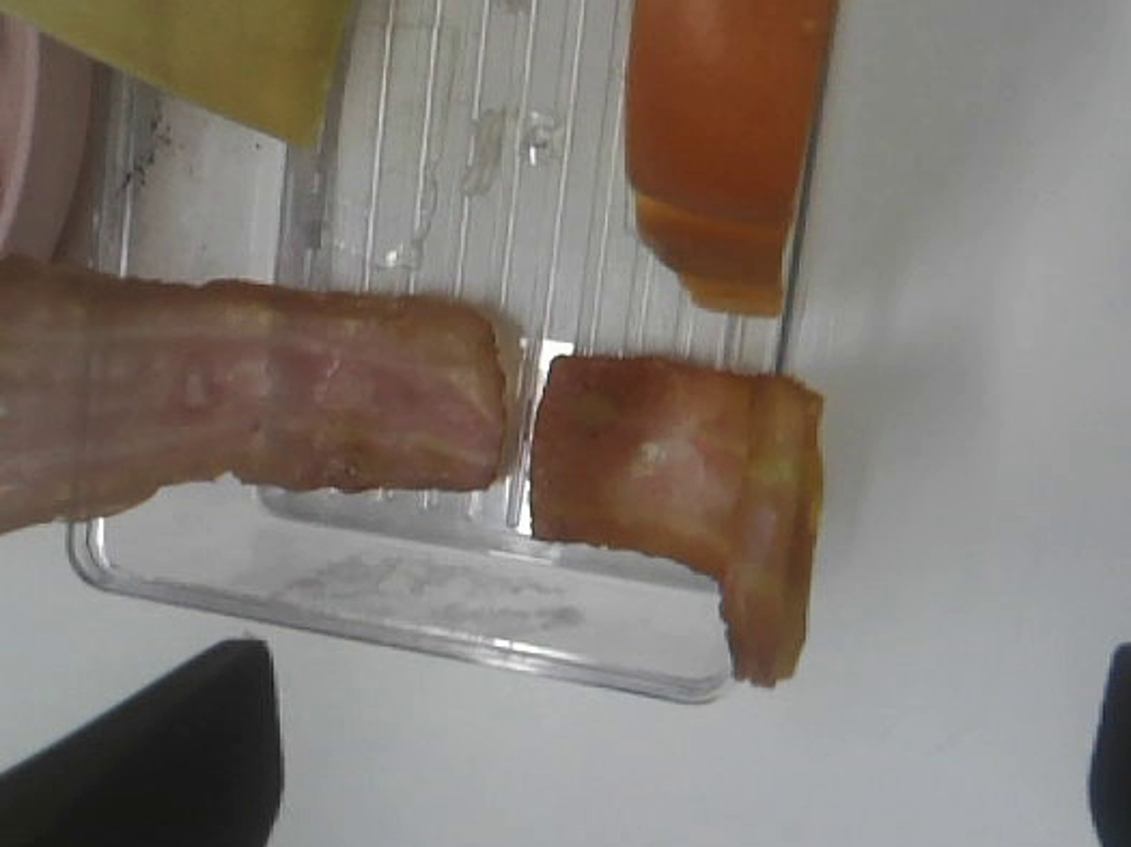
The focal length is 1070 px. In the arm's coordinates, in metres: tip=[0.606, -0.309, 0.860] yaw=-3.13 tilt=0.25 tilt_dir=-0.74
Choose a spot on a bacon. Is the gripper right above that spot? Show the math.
Bacon: at (692, 464)
Going straight down, the gripper lands at: (735, 598)
Gap right in the picture ≈ -0.018 m
Gap up in the picture ≈ 0.003 m
Picture right, in the arm's axes = (cos(yaw), sin(yaw)) = (cos(-3.13), sin(-3.13)) = (-1.000, -0.012)
Picture up, in the arm's axes = (-sin(yaw), cos(yaw)) = (0.012, -1.000)
Move = gap right × picture right + gap up × picture up = -0.018 × (-1.000, -0.012) + 0.003 × (0.012, -1.000) = (0.018, -0.003) m
Goal = tip + move = (0.606, -0.309) + (0.018, -0.003) = (0.624, -0.312) m
Length of the move = √(0.018² + (-0.003)²) = 0.018 m
Lined up (within 0.02 m)? 0.018 < 0.02, so yes
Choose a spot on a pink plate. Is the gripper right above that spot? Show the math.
Pink plate: at (46, 80)
Going straight down, the gripper lands at: (735, 598)
Gap right in the picture ≈ -0.153 m
Gap up in the picture ≈ 0.083 m
Picture right, in the arm's axes = (cos(yaw), sin(yaw)) = (cos(-3.13), sin(-3.13)) = (-1.000, -0.012)
Picture up, in the arm's axes = (-sin(yaw), cos(yaw)) = (0.012, -1.000)
Move = gap right × picture right + gap up × picture up = -0.153 × (-1.000, -0.012) + 0.083 × (0.012, -1.000) = (0.154, -0.081) m
Goal = tip + move = (0.606, -0.309) + (0.154, -0.081) = (0.760, -0.390) m
Length of the move = √(0.154² + (-0.081)²) = 0.174 m
Lined up (within 0.02 m)? 0.174 ≥ 0.02, so no
